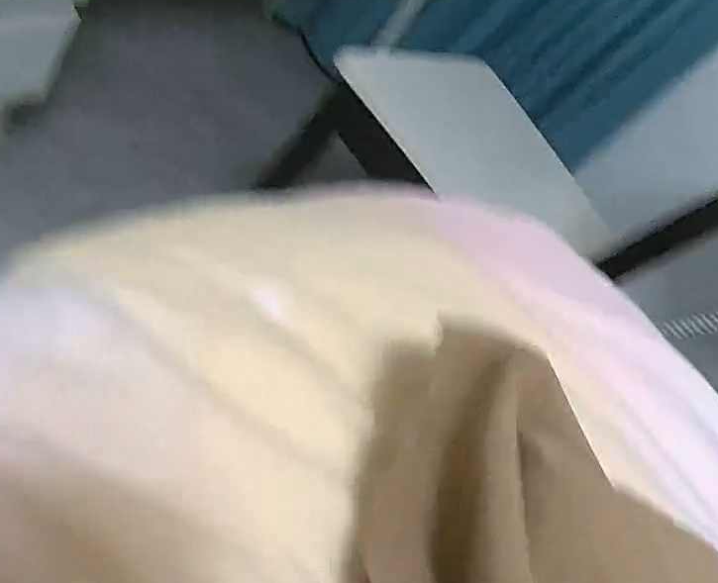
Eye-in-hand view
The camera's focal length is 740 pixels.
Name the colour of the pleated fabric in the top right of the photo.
teal blue

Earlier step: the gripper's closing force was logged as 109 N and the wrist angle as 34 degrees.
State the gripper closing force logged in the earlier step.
109 N

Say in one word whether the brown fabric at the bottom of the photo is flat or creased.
creased

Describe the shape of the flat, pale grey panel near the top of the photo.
roughly rectangular

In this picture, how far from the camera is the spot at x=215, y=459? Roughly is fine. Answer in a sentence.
Seen from the camera, the spot at x=215, y=459 lies at a depth of 0.18 m.

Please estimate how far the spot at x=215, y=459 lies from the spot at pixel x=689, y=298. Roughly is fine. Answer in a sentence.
Measured point to point, the spot at x=215, y=459 and the spot at pixel x=689, y=298 are 1.32 m apart.

